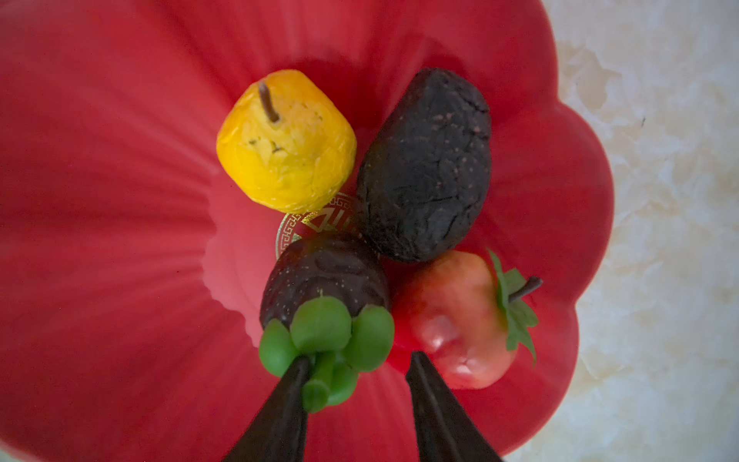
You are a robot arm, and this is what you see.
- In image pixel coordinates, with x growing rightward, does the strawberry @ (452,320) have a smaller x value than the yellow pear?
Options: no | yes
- no
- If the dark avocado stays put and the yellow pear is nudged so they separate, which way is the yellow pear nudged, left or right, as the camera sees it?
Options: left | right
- left
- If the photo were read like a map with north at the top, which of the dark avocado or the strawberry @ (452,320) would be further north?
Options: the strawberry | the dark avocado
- the dark avocado
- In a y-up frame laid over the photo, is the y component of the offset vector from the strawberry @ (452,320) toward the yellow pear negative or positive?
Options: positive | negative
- positive
